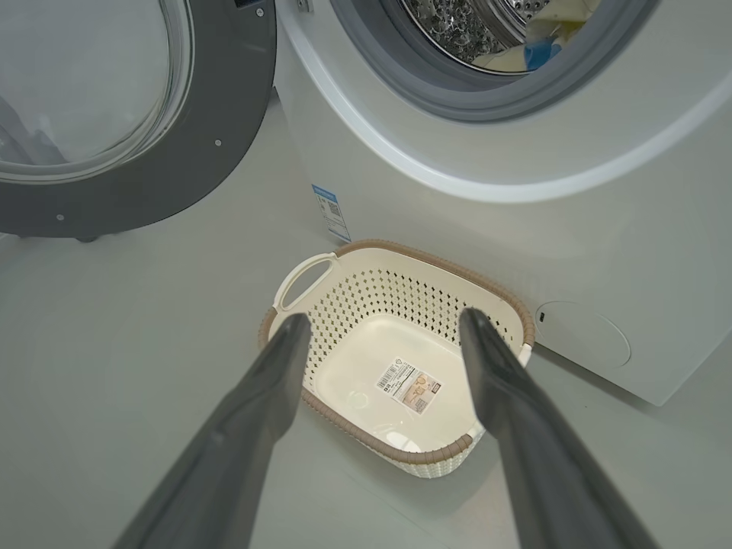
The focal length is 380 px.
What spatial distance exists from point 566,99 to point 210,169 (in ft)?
1.316

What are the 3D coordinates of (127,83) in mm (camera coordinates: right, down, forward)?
(-239, -192, 378)

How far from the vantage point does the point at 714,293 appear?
0.879 ft

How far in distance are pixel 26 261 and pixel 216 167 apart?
83.0cm

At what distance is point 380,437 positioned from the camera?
462mm

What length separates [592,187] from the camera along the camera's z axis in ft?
0.947

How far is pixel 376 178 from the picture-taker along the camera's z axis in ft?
1.628

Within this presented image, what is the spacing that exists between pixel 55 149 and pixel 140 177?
81mm

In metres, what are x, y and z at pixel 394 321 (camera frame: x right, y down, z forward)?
(0.045, 0.073, 0.575)

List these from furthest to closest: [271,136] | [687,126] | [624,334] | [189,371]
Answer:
1. [271,136]
2. [189,371]
3. [624,334]
4. [687,126]

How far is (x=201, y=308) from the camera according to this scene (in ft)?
2.302

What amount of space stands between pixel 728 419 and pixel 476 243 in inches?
13.93

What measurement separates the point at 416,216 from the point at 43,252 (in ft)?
3.330

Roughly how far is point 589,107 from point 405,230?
290 mm

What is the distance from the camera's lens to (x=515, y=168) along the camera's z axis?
13.95 inches

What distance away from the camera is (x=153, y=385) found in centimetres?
60.8

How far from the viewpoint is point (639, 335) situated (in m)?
0.348

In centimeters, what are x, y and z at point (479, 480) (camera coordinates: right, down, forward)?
(12.9, 23.5, 41.5)

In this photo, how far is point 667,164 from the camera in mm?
238

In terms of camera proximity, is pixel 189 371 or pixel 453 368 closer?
pixel 453 368

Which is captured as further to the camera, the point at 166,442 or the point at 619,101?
the point at 166,442

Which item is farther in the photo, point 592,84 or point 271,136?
point 271,136

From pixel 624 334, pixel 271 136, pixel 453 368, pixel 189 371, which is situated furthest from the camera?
pixel 271 136
